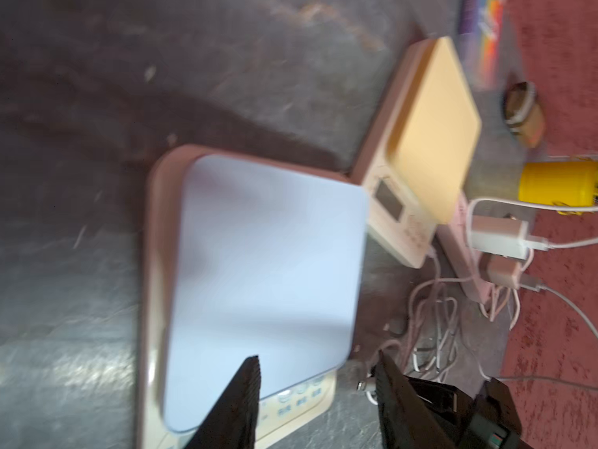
Taken left-right from the claw, the pale blue-white platform at column 269, row 270 is located 1 inch left.
Depth-wise, along the approach, the pale blue-white platform at column 269, row 270 lies in front of the fingers by 2 inches.
